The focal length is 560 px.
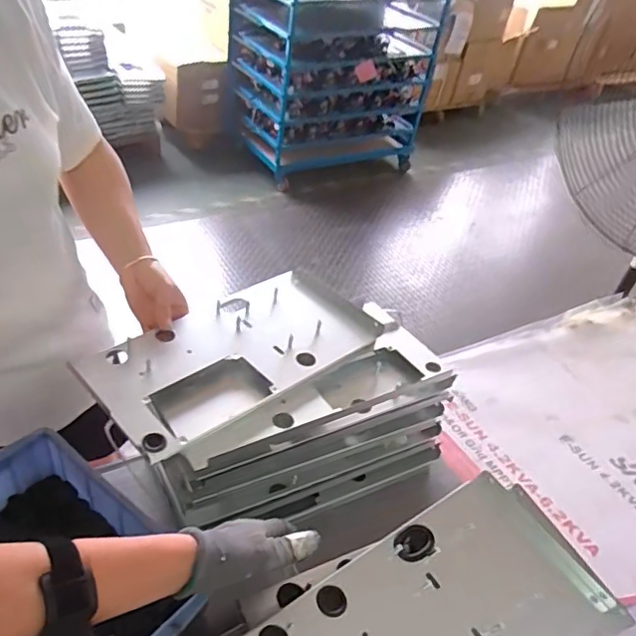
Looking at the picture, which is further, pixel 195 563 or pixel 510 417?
pixel 510 417

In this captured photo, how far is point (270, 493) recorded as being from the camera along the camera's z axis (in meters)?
0.641

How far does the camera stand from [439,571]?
559 mm

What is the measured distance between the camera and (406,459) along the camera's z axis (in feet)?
2.406

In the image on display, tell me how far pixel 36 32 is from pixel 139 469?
0.502 metres

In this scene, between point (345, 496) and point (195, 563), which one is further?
point (345, 496)

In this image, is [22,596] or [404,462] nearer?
[22,596]

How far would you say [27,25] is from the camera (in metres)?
0.581

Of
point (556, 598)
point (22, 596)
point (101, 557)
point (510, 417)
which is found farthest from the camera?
point (510, 417)

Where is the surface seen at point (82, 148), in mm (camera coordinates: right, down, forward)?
(-313, -215, 727)

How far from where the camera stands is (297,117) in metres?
2.819

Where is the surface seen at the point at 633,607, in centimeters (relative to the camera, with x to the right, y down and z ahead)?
(35.3, 33.5, 64.8)

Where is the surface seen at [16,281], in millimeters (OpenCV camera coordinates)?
(-323, -37, 563)

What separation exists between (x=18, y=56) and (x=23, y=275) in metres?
0.222

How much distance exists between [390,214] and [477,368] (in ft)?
6.747

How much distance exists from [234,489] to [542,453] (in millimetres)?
474

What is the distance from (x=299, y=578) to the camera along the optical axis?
54.0 centimetres

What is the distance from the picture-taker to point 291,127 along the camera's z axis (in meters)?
2.843

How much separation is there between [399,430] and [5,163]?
20.98 inches

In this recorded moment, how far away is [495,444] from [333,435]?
295 millimetres

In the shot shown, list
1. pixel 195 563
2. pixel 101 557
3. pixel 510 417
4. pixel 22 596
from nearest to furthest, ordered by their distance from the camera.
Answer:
pixel 22 596
pixel 101 557
pixel 195 563
pixel 510 417

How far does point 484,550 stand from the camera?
57.5 centimetres

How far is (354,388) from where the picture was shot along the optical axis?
71.6 centimetres
